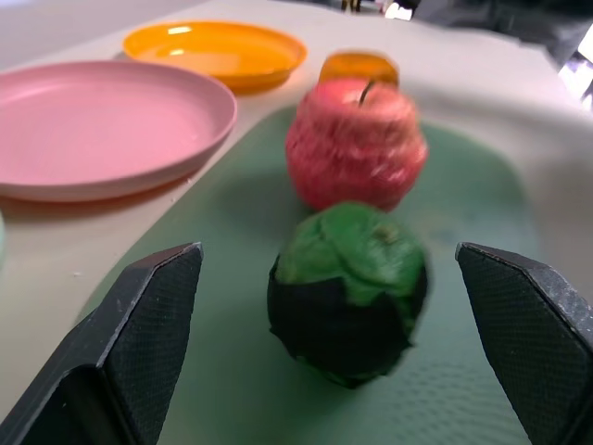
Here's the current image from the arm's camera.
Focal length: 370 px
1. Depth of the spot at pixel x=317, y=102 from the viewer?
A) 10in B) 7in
B
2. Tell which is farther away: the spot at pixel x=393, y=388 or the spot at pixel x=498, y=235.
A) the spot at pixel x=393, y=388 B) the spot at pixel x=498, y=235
B
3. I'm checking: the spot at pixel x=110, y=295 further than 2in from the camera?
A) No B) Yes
B
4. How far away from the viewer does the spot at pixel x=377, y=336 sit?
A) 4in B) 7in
A
